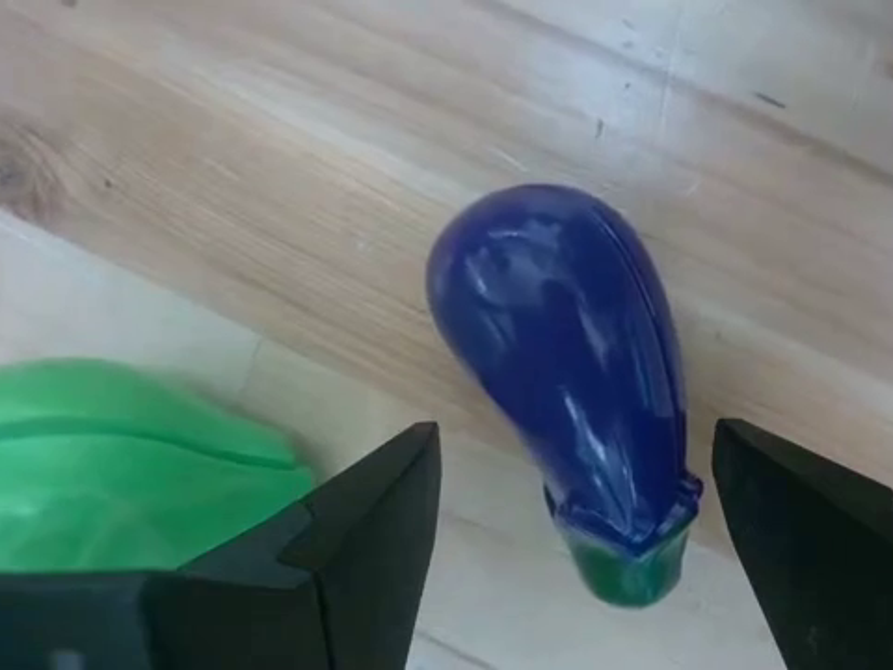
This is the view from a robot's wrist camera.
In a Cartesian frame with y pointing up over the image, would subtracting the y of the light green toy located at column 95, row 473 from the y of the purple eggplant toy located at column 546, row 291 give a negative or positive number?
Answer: positive
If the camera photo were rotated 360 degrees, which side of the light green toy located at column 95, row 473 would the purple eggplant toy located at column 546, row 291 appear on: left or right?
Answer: right
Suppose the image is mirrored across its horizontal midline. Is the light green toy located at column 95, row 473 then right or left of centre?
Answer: left
